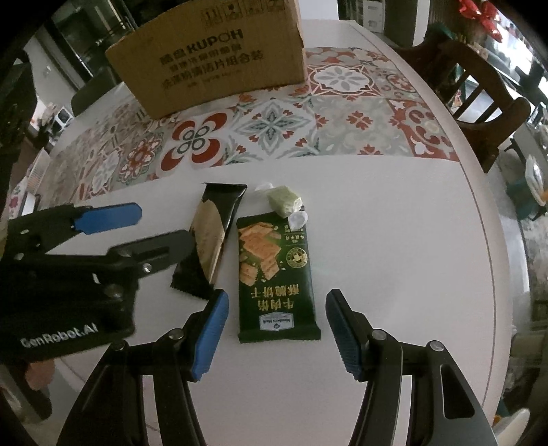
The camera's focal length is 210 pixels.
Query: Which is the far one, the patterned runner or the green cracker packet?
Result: That's the patterned runner.
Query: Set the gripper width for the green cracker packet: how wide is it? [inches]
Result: That'd be about 1.8 inches.
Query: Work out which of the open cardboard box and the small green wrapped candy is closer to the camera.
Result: the small green wrapped candy
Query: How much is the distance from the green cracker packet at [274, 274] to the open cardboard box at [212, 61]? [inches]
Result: Estimated: 9.4 inches.
